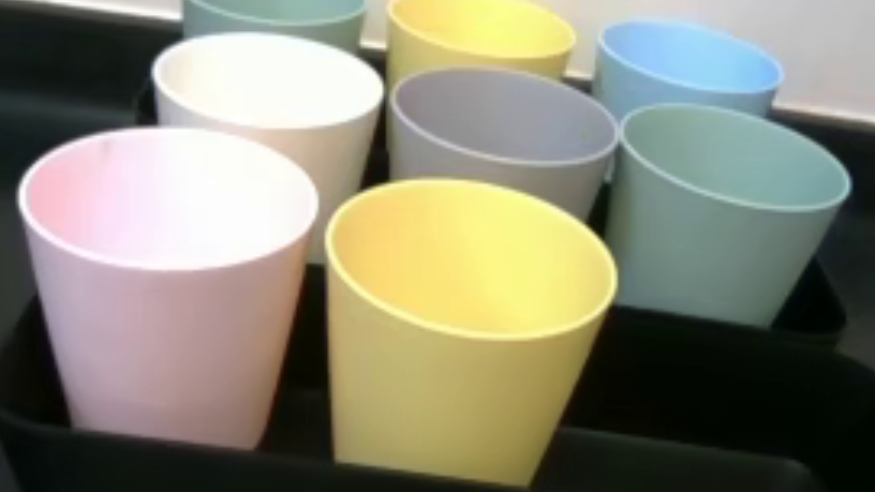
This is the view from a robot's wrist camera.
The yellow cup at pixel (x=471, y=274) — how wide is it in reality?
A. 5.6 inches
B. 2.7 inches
B.
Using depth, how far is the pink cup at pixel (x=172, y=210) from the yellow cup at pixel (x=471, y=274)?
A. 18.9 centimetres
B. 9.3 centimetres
B.
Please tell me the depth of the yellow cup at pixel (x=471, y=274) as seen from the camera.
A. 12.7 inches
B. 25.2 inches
A.
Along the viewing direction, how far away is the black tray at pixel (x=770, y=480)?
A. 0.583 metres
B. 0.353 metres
B.
